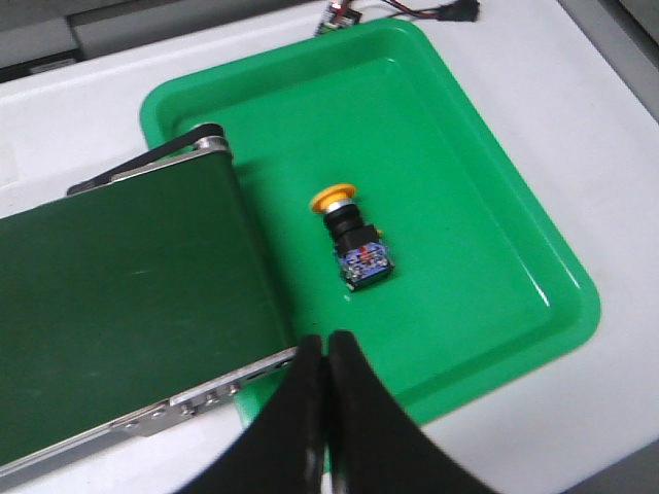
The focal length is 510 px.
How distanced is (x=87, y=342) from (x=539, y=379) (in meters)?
0.298

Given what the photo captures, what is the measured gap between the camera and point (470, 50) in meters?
0.495

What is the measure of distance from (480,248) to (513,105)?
0.154 metres

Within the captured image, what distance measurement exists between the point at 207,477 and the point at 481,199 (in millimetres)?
390

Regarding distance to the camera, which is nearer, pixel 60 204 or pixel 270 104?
pixel 60 204

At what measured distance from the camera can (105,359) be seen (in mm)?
291

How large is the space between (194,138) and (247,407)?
18.5 centimetres

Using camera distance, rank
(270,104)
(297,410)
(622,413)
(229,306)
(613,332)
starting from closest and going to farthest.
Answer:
(297,410) < (229,306) < (622,413) < (613,332) < (270,104)

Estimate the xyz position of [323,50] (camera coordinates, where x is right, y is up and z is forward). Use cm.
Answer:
(-0.2, 16.3, 45.0)

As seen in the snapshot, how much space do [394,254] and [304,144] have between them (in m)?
0.125

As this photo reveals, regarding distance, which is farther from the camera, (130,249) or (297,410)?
(130,249)

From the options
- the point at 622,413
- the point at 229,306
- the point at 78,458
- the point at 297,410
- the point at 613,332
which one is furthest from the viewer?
the point at 613,332

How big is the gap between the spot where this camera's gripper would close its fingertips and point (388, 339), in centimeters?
25.9

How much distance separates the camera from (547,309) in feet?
1.247

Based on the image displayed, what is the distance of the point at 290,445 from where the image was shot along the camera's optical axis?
0.230ft

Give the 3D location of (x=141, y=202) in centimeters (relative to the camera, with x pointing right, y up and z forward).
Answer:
(-12.1, 2.2, 33.3)

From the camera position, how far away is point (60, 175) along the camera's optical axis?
16.34 inches

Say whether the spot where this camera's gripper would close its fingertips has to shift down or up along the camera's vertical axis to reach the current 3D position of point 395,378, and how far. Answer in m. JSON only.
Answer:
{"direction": "down", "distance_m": 0.069}

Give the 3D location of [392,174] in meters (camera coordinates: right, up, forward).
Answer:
(0.057, 0.051, 0.430)

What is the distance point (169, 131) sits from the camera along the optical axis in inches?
16.59

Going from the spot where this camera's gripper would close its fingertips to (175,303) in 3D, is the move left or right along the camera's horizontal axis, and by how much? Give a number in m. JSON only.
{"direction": "left", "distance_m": 0.094}

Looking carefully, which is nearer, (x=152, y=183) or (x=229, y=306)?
(x=229, y=306)

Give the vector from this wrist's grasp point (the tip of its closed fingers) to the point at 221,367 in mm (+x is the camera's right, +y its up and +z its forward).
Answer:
(-63, -44, 174)

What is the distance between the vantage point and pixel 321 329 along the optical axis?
37.0 centimetres

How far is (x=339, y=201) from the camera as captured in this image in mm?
379

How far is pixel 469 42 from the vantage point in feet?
1.641

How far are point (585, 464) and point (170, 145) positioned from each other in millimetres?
355
